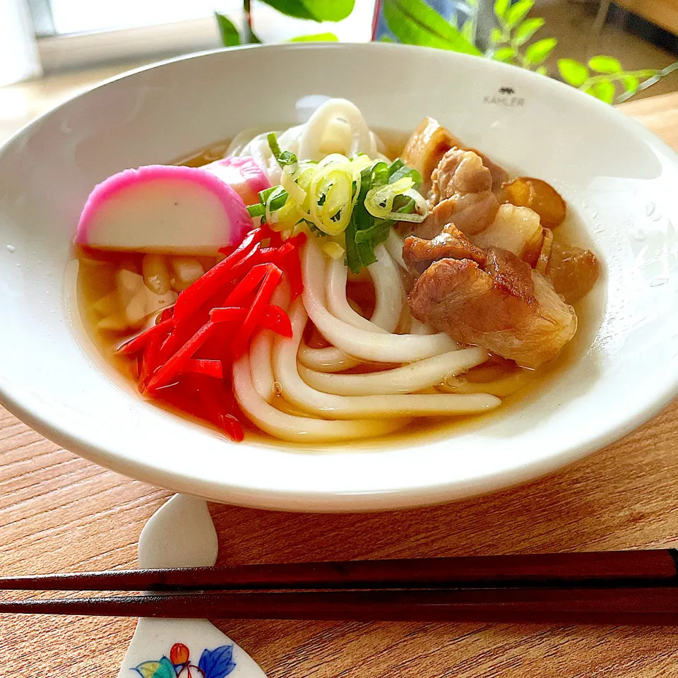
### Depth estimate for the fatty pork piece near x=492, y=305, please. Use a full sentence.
Along the camera's viewing axis, the fatty pork piece near x=492, y=305 is 0.311 meters out.

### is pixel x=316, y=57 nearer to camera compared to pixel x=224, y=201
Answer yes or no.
No

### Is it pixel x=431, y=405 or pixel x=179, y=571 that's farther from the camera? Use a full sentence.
Of pixel x=431, y=405 and pixel x=179, y=571, the camera is farther from pixel x=431, y=405.

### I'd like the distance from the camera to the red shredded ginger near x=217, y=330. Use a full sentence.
The red shredded ginger near x=217, y=330 lies at roughly 0.323 meters from the camera.

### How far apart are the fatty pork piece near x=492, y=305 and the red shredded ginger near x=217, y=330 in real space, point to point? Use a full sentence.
The distance from the fatty pork piece near x=492, y=305 to the red shredded ginger near x=217, y=330 is 0.090 meters.

